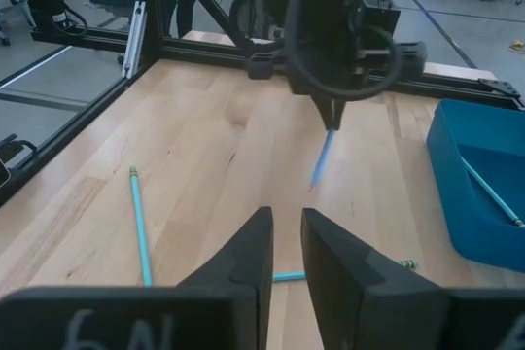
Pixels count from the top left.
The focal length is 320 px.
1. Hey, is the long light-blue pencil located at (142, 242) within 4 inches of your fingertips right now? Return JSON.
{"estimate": false}
